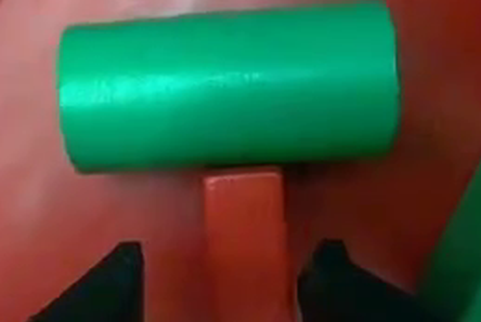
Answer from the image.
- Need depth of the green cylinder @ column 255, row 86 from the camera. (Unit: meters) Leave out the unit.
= 0.096
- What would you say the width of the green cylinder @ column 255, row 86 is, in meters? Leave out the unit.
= 0.025
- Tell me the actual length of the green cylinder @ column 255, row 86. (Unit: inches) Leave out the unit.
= 2.1
